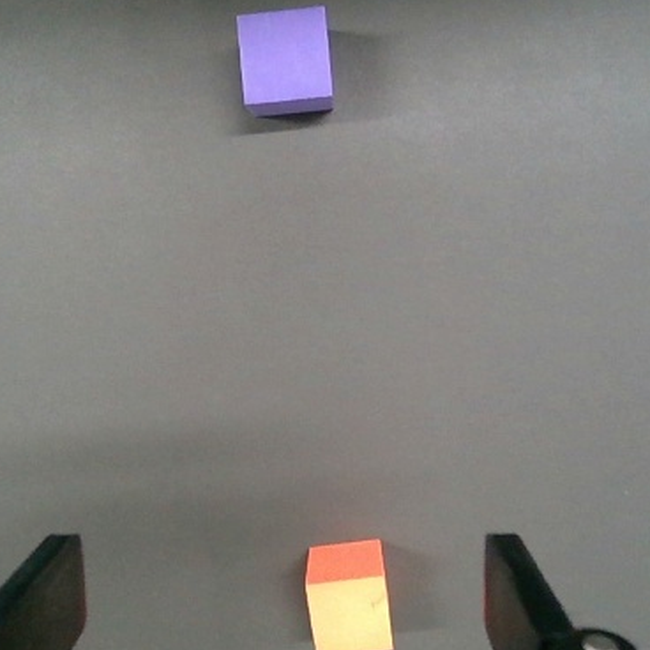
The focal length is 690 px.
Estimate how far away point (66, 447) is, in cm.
57.0
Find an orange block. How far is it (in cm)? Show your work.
Pixel: (348, 597)
Endpoints: (306, 604), (386, 595)
Size in pixels = √((386 − 306)² + (604 − 595)²) = 81 px
True size ≈ 6.2 cm
Distance from the camera = focal length × true size / size in pixels = 690 × 6.2 / 81 = 52.8 cm
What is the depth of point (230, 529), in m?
0.574
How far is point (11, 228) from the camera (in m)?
0.545
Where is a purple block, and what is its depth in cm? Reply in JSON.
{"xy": [285, 57], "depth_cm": 46.0}
